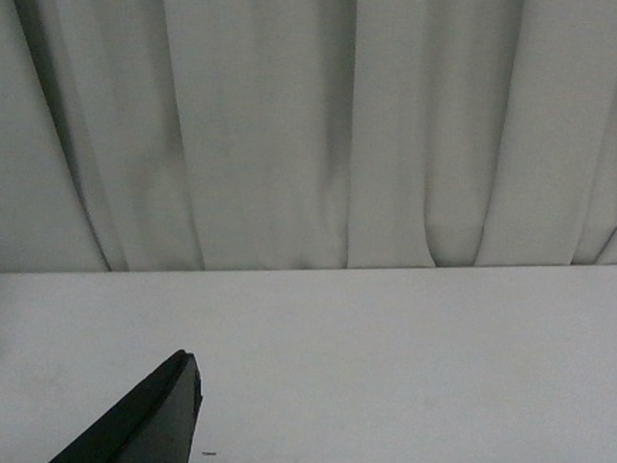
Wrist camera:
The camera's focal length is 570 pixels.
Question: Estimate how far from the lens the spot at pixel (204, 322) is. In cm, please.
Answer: 51 centimetres

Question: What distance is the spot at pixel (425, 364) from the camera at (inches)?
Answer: 18 inches

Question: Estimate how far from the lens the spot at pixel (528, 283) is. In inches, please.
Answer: 21 inches

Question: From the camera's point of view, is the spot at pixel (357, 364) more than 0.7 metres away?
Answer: no

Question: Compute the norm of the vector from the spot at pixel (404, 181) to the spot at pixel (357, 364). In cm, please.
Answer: 16 centimetres

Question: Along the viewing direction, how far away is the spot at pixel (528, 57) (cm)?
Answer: 40 centimetres

